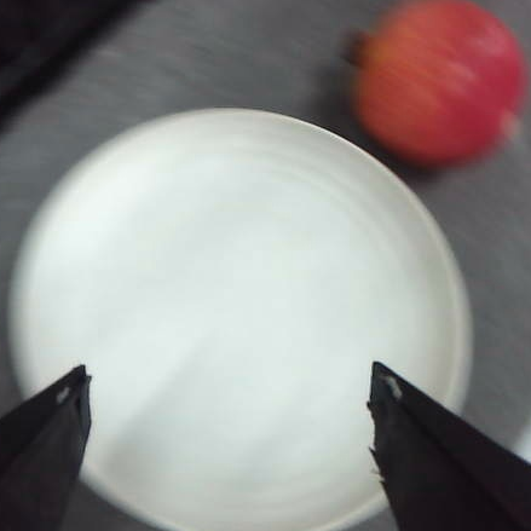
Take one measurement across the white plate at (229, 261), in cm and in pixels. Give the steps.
Actual size ≈ 20.6 cm
Opposite edges: (105, 497), (366, 153)
Size in the image = √((366 − 105)² + (497 − 153)²) = 432 px
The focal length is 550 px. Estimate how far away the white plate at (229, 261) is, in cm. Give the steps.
Distance from the camera = focal length × actual size ÷ size in the image = 550 × 20.6 ÷ 432 = 26.2 cm
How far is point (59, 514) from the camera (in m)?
0.108
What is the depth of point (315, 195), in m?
0.297
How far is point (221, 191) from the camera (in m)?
0.298
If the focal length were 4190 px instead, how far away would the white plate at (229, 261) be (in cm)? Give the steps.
Distance from the camera = focal length × actual size ÷ size in the image = 4190 × 20.6 ÷ 432 = 199.8 cm
